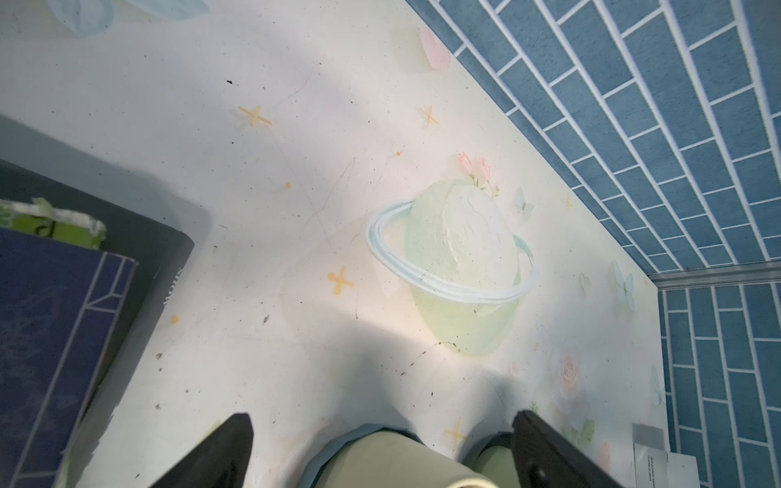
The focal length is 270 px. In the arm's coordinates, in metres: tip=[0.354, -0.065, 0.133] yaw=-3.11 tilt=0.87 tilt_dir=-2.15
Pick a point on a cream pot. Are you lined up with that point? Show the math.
Cream pot: at (402, 460)
Going straight down, the gripper lands at: (285, 370)
Gap right in the image ≈ 0.053 m
Gap up in the image ≈ -0.045 m
Image right, in the arm's axes = (cos(yaw), sin(yaw)) = (cos(-3.11), sin(-3.11)) = (-1.000, -0.032)
Image up, in the arm's axes = (-sin(yaw), cos(yaw)) = (0.032, -1.000)
Move = gap right × image right + gap up × image up = 0.053 × (-1.000, -0.032) + (-0.045) × (0.032, -1.000) = (-0.054, 0.043) m
Target = tip + move = (0.354, -0.065) + (-0.054, 0.043) = (0.300, -0.022) m
Distance to move = √((-0.054)² + 0.043²) = 0.069 m
Lined up (within 0.02 m)? 0.069 ≥ 0.02, so no
